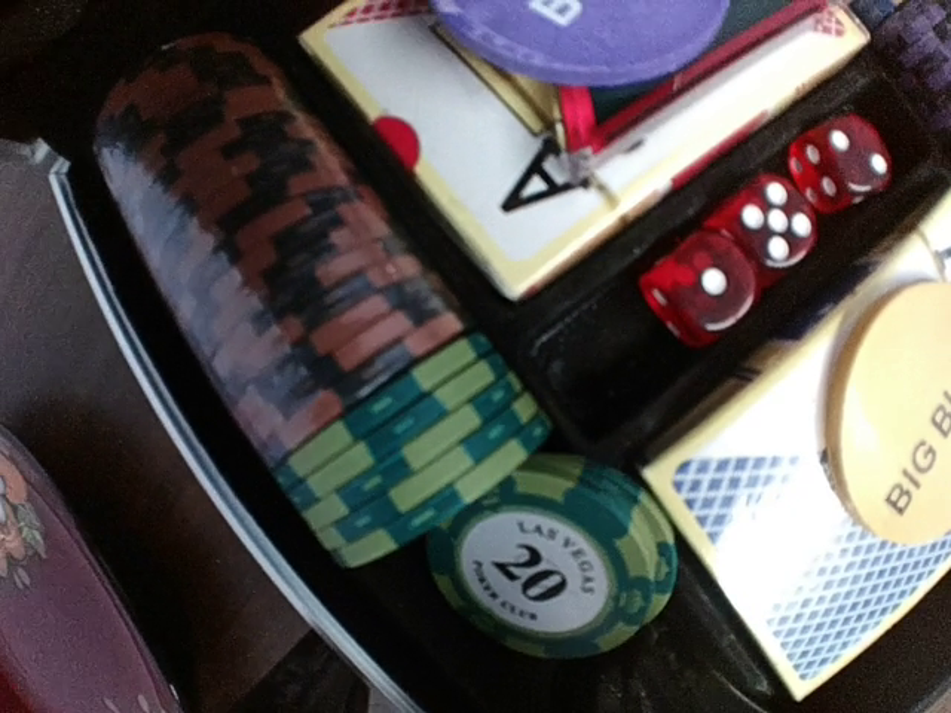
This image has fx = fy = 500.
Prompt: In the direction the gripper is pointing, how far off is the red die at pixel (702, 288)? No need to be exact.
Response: 1 cm

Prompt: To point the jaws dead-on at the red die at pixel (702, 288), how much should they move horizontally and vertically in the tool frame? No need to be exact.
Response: Right 3 cm, up 7 cm

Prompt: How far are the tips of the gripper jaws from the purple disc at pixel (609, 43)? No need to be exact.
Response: 10 cm

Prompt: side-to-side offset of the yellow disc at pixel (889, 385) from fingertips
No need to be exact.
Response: Right 6 cm

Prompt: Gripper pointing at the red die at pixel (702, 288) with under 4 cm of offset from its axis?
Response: No

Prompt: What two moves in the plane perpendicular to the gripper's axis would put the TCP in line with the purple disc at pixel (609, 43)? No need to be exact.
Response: Right 1 cm, up 10 cm

